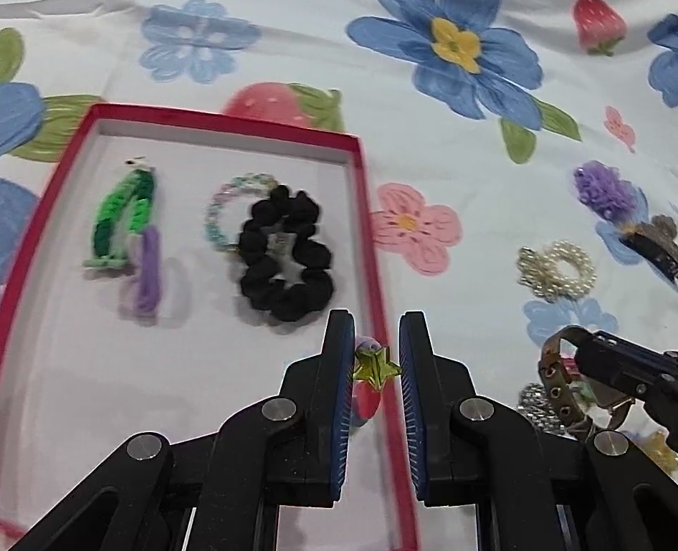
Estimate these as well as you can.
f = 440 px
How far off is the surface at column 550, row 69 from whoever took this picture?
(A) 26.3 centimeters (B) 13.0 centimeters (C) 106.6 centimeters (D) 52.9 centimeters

(D)

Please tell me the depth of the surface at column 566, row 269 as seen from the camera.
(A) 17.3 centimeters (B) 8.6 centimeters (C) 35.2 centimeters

(C)

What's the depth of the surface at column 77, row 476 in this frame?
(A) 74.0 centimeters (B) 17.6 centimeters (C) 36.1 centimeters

(B)

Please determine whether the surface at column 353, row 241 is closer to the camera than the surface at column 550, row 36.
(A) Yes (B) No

(A)

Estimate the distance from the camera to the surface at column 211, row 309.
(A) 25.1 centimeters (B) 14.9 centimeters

(A)

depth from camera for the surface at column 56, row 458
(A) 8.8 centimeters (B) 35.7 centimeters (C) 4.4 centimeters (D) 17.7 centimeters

(D)

